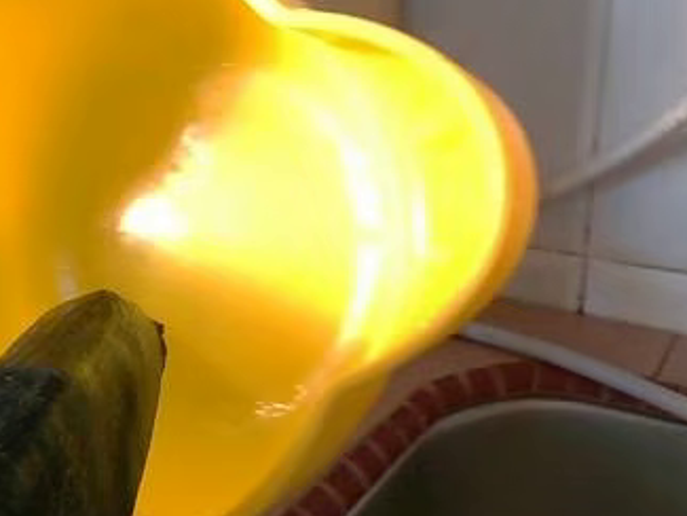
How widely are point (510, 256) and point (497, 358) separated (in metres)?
0.355

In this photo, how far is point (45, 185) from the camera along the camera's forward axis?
7.33 inches

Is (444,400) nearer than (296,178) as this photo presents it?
No

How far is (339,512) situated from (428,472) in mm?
73

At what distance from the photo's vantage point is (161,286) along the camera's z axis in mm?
184

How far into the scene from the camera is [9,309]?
0.616 feet

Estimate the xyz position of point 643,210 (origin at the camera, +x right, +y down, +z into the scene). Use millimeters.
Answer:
(168, -27, 473)

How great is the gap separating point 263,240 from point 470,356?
1.010 ft

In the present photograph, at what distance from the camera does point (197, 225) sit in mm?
180

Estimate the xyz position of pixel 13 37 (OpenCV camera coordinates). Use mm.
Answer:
(-64, -43, 166)

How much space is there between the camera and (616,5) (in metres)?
0.450

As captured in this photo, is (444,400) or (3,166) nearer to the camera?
(3,166)

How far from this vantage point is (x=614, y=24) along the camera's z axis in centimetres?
45.3

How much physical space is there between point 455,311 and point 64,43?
0.334 feet

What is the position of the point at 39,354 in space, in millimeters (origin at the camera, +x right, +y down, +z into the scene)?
(-28, 9, 79)

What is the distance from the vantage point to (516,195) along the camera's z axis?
111 millimetres

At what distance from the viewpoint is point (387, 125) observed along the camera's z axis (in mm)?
143

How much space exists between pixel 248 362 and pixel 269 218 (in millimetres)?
29

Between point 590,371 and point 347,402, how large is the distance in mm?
331

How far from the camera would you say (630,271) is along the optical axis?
0.486 m
